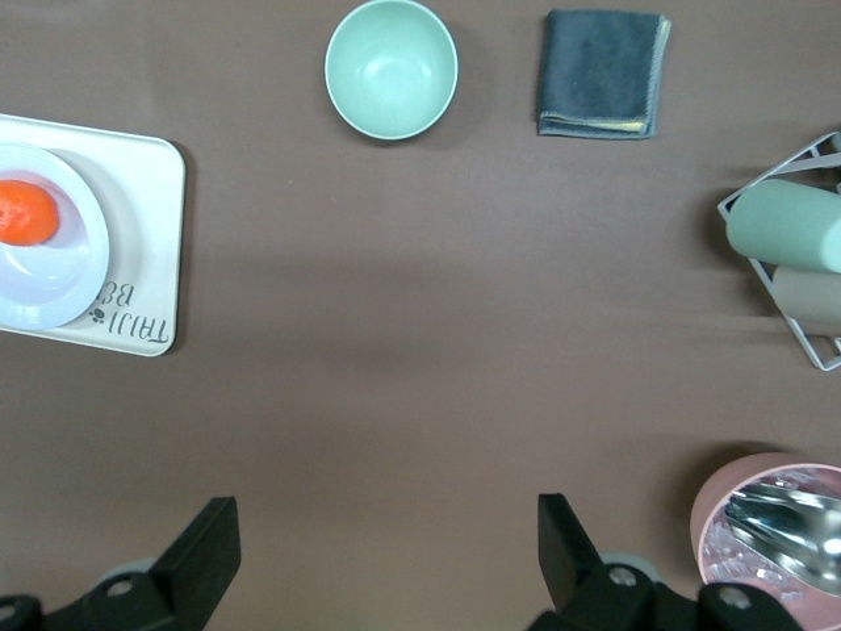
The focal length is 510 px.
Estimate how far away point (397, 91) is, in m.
0.555
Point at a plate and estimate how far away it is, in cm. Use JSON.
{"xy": [50, 279], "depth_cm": 63.6}
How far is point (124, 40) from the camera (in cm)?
58.0
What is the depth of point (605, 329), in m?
0.589
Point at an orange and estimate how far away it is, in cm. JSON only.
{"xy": [28, 207], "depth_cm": 57.4}
